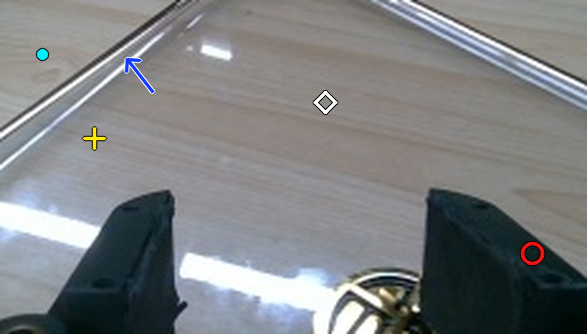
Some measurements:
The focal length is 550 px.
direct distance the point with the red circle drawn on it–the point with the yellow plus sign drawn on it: 13.5 cm
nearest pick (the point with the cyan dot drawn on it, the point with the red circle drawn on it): the point with the red circle drawn on it
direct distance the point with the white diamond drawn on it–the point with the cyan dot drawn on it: 10.1 cm
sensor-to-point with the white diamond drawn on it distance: 18.8 cm
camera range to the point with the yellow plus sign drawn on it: 17.1 cm
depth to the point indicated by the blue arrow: 19.2 cm
